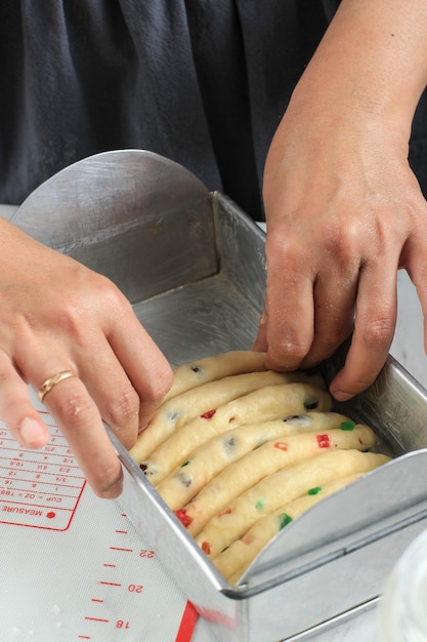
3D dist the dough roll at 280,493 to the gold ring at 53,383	124 millimetres
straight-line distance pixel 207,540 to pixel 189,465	48 millimetres
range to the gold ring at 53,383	567 millimetres
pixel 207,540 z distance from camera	604 millimetres
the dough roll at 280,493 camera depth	613 millimetres
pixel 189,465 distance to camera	640 millimetres
